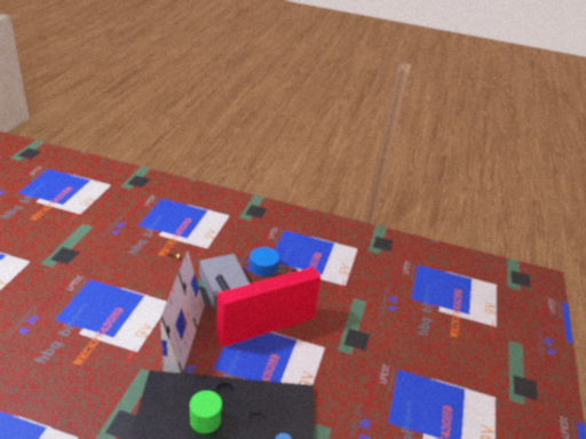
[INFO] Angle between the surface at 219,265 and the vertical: 90°
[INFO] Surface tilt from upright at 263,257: 90°
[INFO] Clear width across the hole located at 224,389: 1 in
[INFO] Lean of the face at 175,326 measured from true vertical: 13°
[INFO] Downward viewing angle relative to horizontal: 36°
